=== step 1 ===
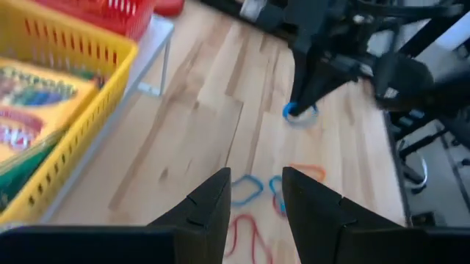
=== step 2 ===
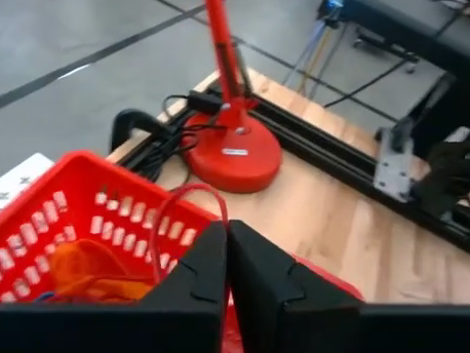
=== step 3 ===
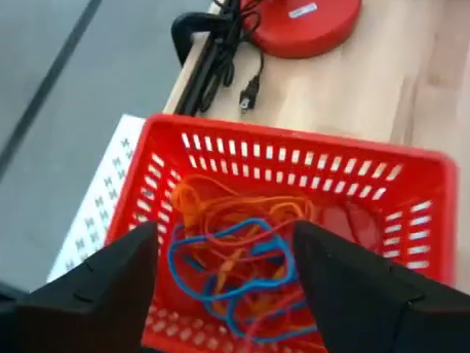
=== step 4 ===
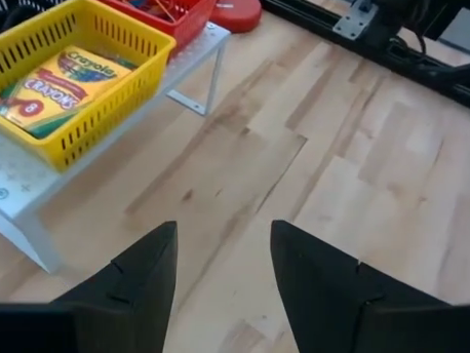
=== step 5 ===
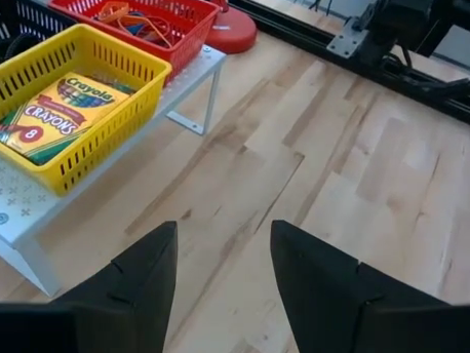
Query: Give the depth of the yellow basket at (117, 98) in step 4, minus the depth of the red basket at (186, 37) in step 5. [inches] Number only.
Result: -2.9
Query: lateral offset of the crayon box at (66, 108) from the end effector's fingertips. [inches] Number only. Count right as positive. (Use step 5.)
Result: -4.7
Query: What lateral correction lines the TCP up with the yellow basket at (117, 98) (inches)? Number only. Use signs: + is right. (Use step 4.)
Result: -2.8
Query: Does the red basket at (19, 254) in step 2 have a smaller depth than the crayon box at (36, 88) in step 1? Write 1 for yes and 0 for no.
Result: 1
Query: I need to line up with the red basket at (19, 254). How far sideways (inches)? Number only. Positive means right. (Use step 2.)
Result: -3.5
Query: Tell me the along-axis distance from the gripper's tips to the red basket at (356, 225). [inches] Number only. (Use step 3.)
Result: 2.9
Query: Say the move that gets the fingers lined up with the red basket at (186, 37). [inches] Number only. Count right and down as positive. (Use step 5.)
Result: [-0.9, -2.8]
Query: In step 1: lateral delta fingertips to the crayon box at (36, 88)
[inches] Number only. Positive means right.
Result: -6.0
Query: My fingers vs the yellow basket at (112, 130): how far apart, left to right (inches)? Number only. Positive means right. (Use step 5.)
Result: -3.1
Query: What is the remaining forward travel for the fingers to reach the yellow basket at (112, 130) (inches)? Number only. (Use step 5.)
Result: 6.7
